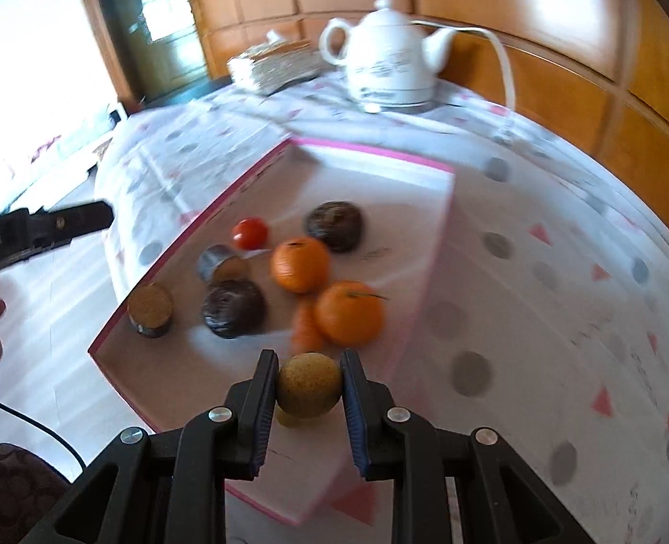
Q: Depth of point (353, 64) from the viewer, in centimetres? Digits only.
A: 38.0
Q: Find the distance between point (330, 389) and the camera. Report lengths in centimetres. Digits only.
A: 10.2
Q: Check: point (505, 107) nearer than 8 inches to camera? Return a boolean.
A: False
